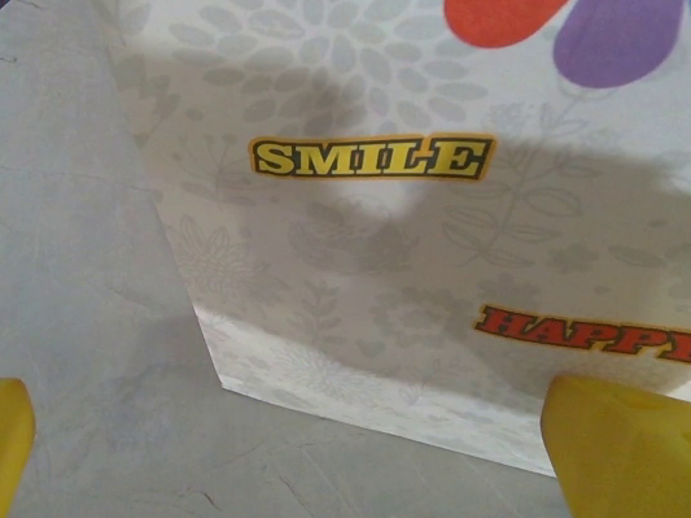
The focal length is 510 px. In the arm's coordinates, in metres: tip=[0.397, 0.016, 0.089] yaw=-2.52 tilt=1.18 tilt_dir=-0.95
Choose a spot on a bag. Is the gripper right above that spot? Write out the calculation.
Bag: at (393, 161)
Going straight down, the gripper lands at: (284, 499)
Gap right in the image ~ 0.015 m
Gap up in the image ~ 0.015 m
Image right, in the arm's axes = (cos(yaw), sin(yaw)) = (cos(-2.52), sin(-2.52)) = (-0.813, -0.582)
Image up, in the arm's axes = (-sin(yaw), cos(yaw)) = (0.582, -0.813)
Move = gap right * image right + gap up * image up = 0.015 * (-0.813, -0.582) + 0.015 * (0.582, -0.813) = (-0.003, -0.021) m
Goal = tip + move = (0.397, 0.016) + (-0.003, -0.021) = (0.394, -0.005) m
Distance to move = sqrt((-0.003)**2 + (-0.021)**2) = 0.021 m
Lined up (within 0.02 m)? 0.021 >= 0.02, so no
